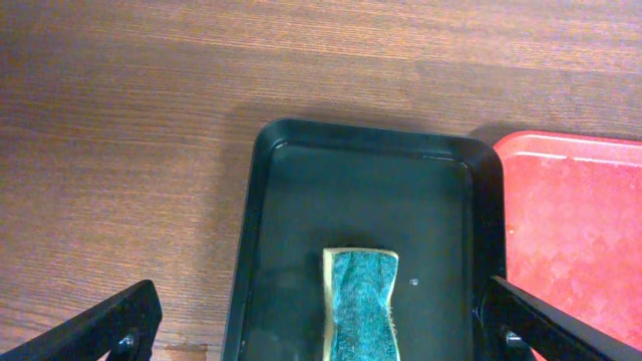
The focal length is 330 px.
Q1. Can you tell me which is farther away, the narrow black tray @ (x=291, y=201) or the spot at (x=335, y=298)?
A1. The narrow black tray @ (x=291, y=201) is further.

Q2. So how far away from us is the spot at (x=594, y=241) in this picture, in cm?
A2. Close to 27.4 cm.

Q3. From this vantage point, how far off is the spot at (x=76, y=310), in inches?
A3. The depth is 9.9 in.

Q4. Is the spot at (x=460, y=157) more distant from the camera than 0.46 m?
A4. no

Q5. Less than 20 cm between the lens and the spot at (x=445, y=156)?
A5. no

